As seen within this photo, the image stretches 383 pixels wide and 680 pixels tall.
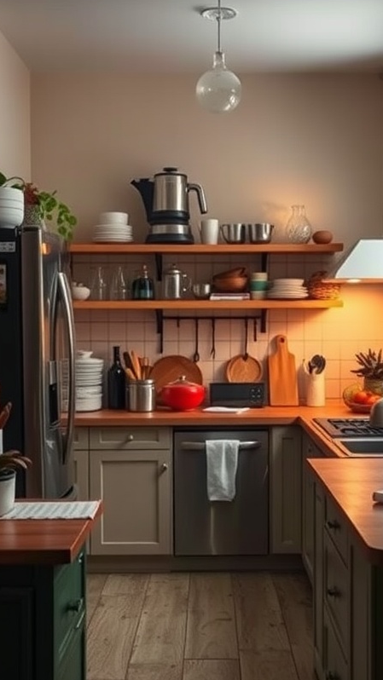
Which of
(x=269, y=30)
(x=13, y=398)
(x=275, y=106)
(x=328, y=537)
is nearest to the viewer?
(x=328, y=537)

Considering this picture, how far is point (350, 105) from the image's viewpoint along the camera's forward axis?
16.1 ft

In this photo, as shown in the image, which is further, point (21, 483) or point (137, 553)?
point (137, 553)

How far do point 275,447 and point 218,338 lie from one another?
87 cm

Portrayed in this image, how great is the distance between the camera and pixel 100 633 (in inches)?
143

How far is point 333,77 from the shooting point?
491 cm

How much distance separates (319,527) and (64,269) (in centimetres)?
170

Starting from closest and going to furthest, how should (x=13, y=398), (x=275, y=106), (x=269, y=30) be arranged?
(x=13, y=398) → (x=269, y=30) → (x=275, y=106)

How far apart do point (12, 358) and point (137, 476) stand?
4.31 feet

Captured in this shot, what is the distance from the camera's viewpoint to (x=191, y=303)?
4647 mm

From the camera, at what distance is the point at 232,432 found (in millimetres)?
4374

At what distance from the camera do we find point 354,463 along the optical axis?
116 inches

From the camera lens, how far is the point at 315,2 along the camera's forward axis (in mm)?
3811

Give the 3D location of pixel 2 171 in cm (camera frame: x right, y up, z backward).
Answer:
(-97, 87, -434)

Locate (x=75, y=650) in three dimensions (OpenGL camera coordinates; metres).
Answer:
(-0.32, -0.87, -2.31)

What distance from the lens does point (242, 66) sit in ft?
15.7

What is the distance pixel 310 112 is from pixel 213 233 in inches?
37.4

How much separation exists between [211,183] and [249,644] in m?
2.64

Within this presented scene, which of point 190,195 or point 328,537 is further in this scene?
point 190,195

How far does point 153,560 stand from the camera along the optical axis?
445 cm

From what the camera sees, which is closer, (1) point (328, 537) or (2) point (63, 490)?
(1) point (328, 537)

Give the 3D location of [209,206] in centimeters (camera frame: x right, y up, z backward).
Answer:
(11, 78, -492)

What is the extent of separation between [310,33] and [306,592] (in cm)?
280
